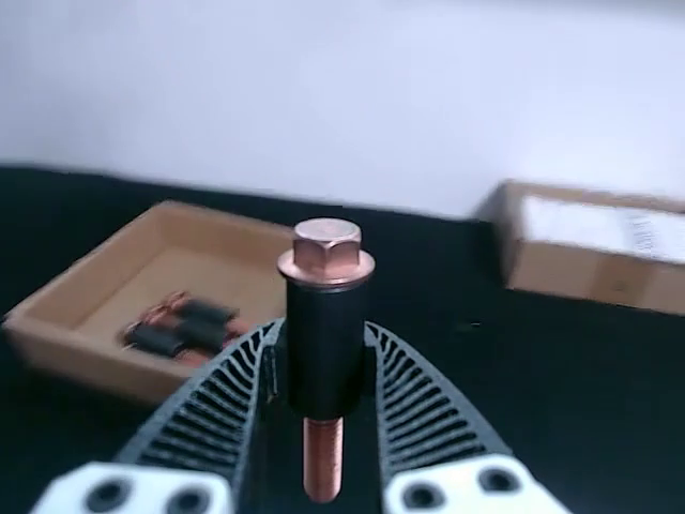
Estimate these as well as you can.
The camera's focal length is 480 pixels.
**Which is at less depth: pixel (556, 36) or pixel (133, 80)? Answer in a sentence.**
Pixel (556, 36) is the nearer one.

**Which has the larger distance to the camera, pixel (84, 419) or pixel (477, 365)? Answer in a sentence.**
Pixel (477, 365), it's more distant.

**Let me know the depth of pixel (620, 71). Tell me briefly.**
43.1 cm, roughly.

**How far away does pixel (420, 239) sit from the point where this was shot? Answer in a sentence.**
Pixel (420, 239) sits about 49.1 cm away.

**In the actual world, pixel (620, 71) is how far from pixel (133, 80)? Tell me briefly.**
About 46.3 cm.

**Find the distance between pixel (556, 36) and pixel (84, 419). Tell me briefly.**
Straight line: 46.3 cm.

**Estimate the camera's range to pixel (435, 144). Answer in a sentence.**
Pixel (435, 144) sits about 48.7 cm away.

